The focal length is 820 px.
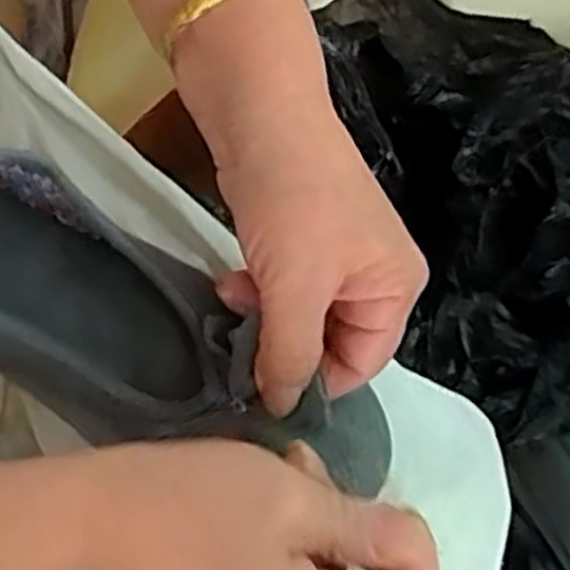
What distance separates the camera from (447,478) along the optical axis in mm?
398

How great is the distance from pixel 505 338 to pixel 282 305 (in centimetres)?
42.0

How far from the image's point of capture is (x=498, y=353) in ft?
2.202

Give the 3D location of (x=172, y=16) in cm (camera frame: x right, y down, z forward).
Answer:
(-4.4, -10.2, 31.8)

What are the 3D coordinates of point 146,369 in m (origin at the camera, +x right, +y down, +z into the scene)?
(-0.060, 0.036, 0.342)

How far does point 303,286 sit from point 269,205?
31 mm

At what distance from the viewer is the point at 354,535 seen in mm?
279

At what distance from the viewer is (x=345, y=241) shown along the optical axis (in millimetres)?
297

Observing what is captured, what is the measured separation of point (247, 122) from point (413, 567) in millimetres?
165

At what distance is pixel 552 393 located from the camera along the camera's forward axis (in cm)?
64.5

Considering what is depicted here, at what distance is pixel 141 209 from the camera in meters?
0.402

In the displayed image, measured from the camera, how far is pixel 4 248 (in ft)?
1.117

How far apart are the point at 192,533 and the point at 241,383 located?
3.38 inches

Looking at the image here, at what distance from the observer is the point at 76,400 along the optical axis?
32.6 centimetres

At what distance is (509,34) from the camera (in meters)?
0.825

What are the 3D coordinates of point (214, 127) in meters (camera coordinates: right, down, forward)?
(-0.029, -0.061, 0.325)
